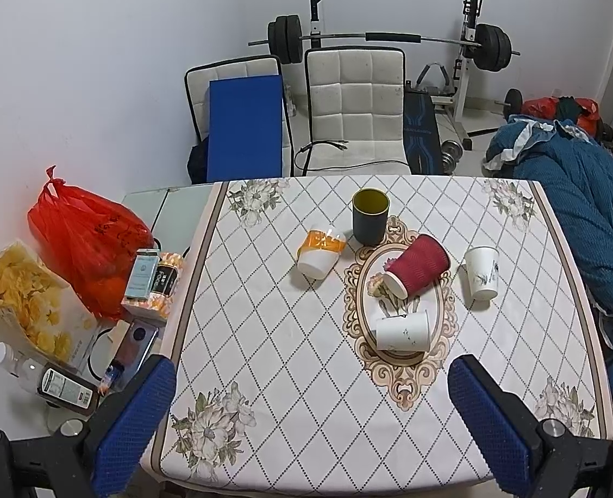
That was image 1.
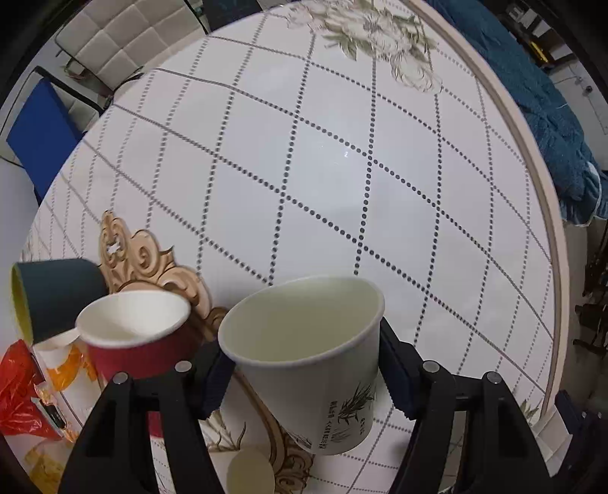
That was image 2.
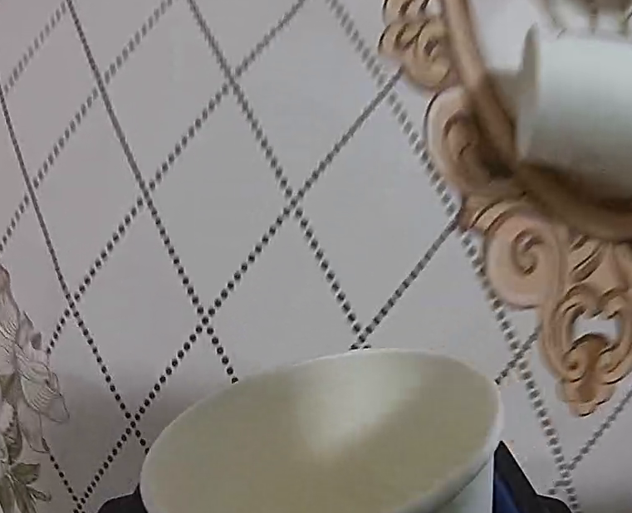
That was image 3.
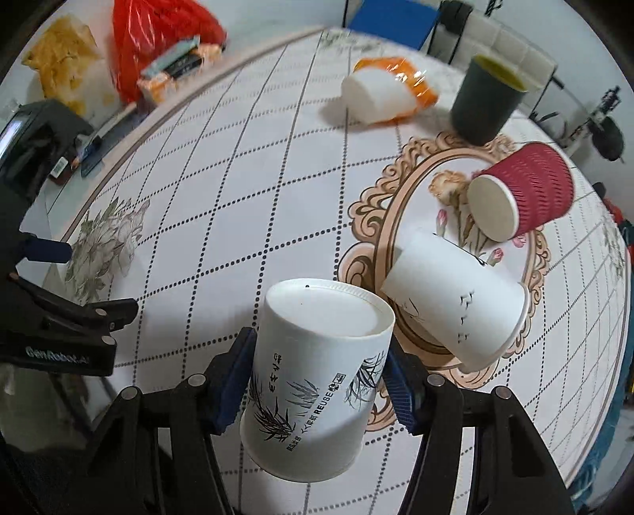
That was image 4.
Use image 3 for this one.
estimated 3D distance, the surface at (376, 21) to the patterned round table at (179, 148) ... 10.5 cm
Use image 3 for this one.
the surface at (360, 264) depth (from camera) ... 21.2 cm
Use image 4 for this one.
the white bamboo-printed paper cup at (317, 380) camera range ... 7.4 cm
